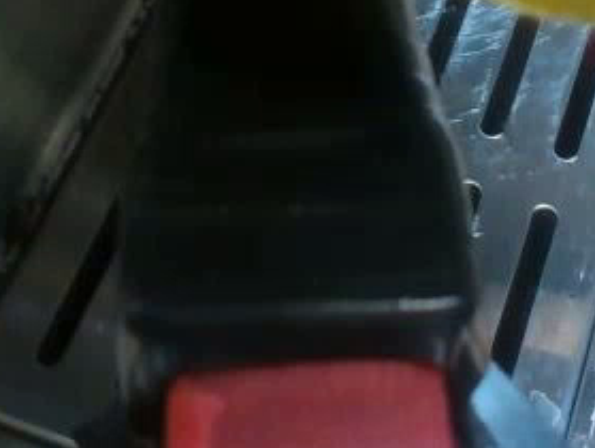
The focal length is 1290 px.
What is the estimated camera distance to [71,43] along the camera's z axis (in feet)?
0.883

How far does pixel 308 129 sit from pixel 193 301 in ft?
0.057

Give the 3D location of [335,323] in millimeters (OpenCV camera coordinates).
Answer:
(3, 7, 97)

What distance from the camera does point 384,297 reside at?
0.097 meters

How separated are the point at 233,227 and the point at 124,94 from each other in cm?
18.0

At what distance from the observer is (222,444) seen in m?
0.095

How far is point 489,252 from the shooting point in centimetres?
25.7

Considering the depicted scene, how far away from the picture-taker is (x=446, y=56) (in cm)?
28.1

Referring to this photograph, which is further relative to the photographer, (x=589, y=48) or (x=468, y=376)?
(x=589, y=48)

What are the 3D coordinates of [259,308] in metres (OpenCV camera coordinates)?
(-0.003, 0.006, 0.097)

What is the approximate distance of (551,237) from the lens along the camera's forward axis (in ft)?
0.851

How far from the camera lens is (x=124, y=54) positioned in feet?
0.919

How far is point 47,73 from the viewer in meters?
0.263

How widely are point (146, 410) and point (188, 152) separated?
0.021 metres

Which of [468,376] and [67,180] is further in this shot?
[67,180]

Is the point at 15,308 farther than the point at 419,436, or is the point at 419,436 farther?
the point at 15,308

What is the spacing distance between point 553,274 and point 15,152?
109 millimetres

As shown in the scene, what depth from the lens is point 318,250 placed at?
9.9 centimetres

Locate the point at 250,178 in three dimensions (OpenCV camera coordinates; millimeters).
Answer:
(-4, -4, 102)
